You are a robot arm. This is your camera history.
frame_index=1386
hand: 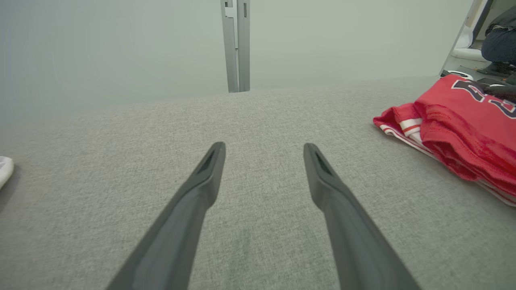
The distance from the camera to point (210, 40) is 579 mm.
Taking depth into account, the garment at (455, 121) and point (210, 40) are 585 mm apart.
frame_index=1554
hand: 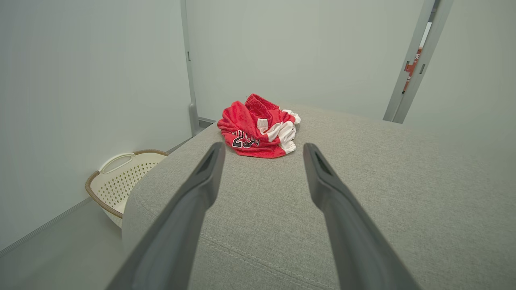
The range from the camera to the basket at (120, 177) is 700 mm.
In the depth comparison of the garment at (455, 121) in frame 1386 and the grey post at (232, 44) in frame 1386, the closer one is the garment.
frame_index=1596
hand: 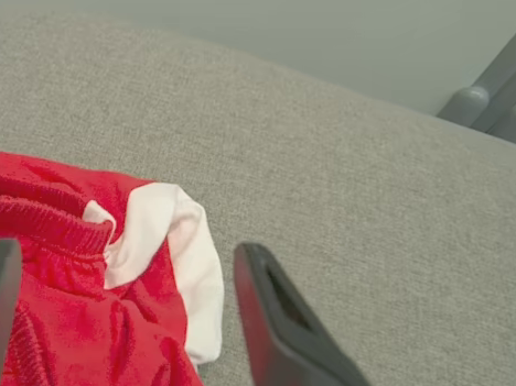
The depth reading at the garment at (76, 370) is 156 mm.
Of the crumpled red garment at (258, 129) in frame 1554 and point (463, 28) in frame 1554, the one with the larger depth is point (463, 28) in frame 1554.
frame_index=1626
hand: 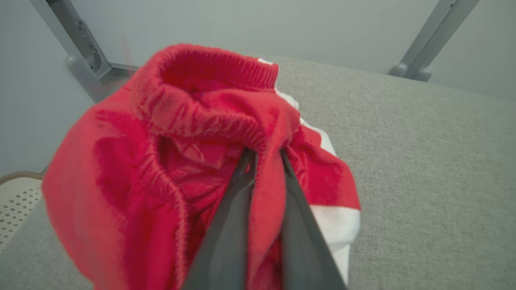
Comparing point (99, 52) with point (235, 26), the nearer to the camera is point (235, 26).
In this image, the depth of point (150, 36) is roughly 628 mm.
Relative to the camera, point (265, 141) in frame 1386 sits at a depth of 232 mm.
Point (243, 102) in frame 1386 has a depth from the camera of 328 mm.
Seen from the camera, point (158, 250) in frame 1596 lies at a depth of 240 mm.
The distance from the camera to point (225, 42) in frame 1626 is 587 mm.
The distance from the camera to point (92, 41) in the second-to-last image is 359 mm.
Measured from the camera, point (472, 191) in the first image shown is 178 mm away.
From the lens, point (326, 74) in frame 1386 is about 758 mm away.
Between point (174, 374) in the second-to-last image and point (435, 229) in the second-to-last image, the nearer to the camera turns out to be point (174, 374) in the second-to-last image.
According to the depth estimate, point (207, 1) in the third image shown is 674 mm from the camera.
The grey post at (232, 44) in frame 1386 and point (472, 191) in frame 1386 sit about 615 mm from each other.
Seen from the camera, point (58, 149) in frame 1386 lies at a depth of 223 mm.
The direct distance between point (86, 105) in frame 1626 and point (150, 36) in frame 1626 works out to 290 mm.
